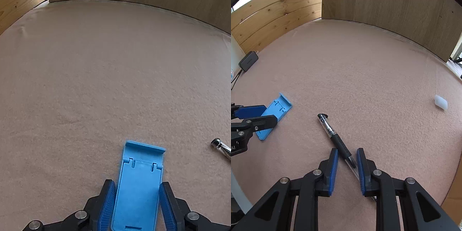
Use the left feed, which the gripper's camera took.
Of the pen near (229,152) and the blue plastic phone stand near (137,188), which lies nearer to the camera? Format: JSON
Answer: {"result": "blue plastic phone stand"}
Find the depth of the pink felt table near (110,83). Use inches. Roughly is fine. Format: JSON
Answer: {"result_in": 7}
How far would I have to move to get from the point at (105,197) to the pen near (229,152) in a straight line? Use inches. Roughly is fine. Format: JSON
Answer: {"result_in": 5}
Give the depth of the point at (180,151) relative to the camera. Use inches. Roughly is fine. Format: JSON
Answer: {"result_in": 5}
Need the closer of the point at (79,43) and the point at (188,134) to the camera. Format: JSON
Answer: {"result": "point at (188,134)"}
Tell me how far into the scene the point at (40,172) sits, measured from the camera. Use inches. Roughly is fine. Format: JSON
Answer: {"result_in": 5}
